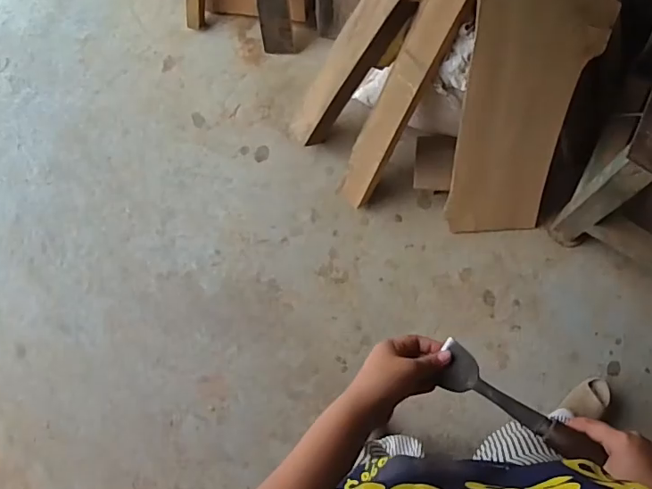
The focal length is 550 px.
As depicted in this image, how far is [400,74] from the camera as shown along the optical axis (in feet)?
3.792

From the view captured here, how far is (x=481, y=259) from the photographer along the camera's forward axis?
1.461 metres

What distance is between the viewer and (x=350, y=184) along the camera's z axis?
4.664ft

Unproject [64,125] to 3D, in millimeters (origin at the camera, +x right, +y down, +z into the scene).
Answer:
(-896, -409, 1686)

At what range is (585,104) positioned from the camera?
1301mm

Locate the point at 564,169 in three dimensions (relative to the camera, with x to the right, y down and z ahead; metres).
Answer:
(0.618, -0.204, 1.331)

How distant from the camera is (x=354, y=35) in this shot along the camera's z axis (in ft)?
3.860

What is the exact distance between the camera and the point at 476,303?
4.602 feet

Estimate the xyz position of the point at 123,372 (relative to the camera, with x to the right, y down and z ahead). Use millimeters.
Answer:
(-589, 354, 1475)

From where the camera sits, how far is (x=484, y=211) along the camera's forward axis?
1366mm

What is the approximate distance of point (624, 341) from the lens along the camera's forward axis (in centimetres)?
132.4

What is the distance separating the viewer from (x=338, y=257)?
4.820 feet
